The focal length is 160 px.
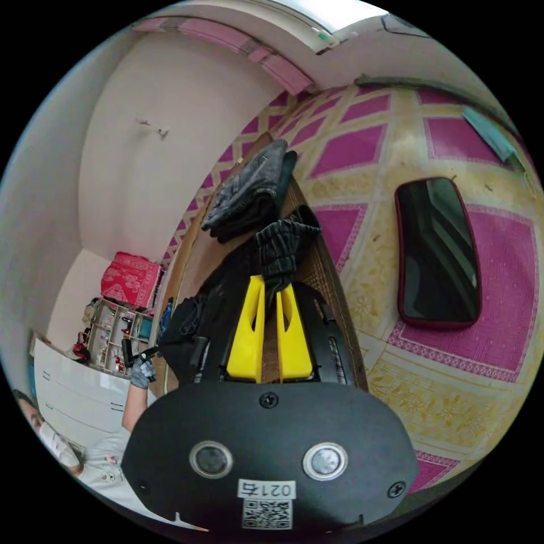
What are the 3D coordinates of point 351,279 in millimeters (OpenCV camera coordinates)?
(120, 4, 235)

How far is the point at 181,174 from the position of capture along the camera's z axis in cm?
179.1

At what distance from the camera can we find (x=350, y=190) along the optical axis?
297 millimetres

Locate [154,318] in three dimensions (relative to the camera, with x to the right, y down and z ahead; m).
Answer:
(-2.259, 0.783, 2.508)

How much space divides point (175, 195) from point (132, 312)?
2590 mm

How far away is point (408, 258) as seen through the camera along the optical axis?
16.8 cm

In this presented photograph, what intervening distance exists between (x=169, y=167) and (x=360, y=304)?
266.2 cm

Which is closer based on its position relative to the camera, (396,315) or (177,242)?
(396,315)

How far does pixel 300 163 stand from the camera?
1.642 ft

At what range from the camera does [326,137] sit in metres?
0.45

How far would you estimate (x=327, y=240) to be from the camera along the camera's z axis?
0.29m

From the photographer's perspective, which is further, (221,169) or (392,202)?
(221,169)

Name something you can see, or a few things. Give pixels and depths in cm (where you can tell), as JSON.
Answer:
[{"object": "pants", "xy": [280, 243]}, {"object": "dark mirror", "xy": [436, 252]}, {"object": "pink-and-yellow floor", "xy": [351, 147], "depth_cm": 33.6}]

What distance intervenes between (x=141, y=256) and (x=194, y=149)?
2.59 meters

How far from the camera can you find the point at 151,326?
278.2 centimetres

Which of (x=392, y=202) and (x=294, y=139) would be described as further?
(x=294, y=139)

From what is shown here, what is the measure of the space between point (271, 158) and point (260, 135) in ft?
5.60

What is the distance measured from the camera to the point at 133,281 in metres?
2.61
